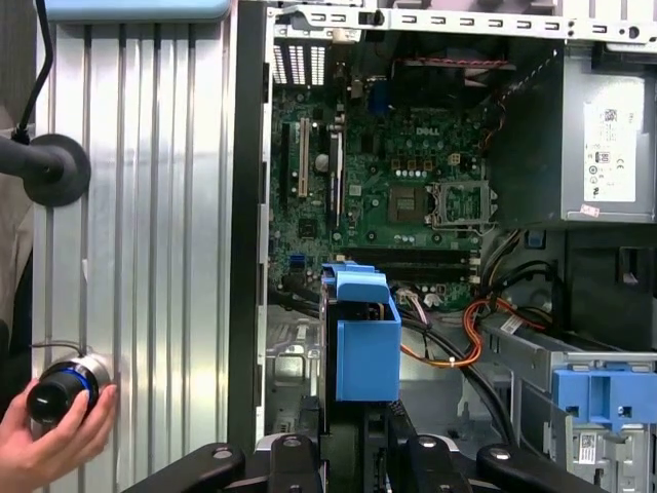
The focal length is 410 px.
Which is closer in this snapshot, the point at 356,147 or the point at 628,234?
the point at 628,234

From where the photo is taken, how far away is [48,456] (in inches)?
15.74

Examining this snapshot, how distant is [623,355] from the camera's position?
1.040 feet

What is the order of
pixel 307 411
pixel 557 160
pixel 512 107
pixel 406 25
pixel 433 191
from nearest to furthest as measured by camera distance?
pixel 307 411 < pixel 406 25 < pixel 557 160 < pixel 512 107 < pixel 433 191

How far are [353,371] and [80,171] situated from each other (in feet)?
1.50

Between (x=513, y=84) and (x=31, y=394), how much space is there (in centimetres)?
58.0

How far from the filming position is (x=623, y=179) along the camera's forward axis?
1.063 feet

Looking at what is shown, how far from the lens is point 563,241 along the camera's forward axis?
47.4 centimetres

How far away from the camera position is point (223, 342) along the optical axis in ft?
1.54

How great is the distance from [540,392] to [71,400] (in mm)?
452

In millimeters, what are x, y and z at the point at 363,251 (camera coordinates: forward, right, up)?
(451, 39, 0)

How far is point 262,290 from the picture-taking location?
30.4 cm

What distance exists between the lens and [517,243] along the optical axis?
45.0 centimetres

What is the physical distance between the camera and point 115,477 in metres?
0.47

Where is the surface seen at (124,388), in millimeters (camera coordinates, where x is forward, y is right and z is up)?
(465, -236, -159)

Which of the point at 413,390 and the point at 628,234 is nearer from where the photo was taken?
the point at 628,234

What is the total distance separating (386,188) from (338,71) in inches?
5.28
